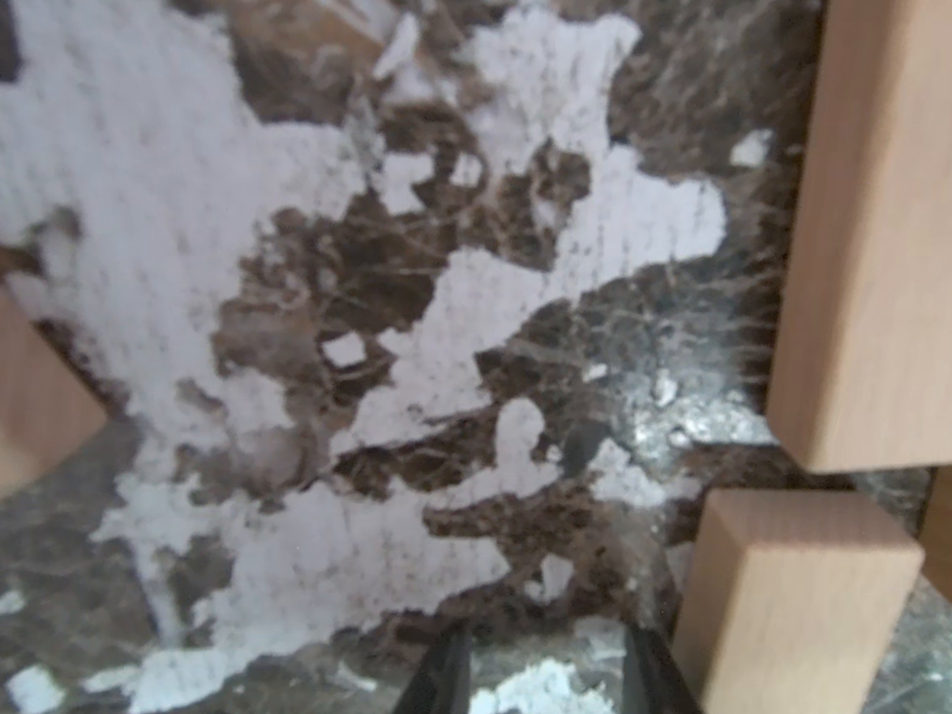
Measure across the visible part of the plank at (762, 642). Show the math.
Actual span ≈ 3.2 cm
Edge pixels: (681, 609), (868, 686)
Span in the image = √((868 - 681)² + (686 - 609)²) = 202 px
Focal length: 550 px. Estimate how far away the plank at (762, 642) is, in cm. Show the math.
Depth = focal length × actual span / span in the image = 550 × 3.2 / 202 = 8.7 cm
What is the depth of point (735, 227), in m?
0.075
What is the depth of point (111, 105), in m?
0.061
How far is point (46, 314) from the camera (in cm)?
6.8
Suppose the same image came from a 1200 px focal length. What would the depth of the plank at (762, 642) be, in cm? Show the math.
Depth = focal length × actual span / span in the image = 1200 × 3.2 / 202 = 19.0 cm
